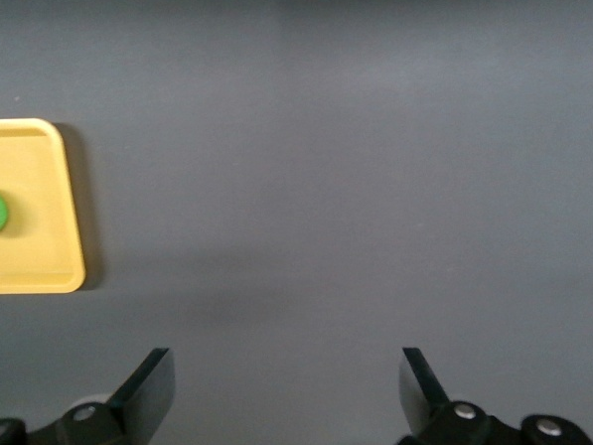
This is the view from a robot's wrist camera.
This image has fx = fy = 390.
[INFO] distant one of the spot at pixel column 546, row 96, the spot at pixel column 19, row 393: spot at pixel column 19, row 393
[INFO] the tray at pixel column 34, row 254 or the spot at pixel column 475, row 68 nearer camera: spot at pixel column 475, row 68
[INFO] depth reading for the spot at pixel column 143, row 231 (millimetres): 606
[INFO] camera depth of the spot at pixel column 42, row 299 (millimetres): 642
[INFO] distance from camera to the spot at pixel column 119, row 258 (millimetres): 618
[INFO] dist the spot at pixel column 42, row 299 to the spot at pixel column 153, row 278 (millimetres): 197
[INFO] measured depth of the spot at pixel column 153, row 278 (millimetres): 622
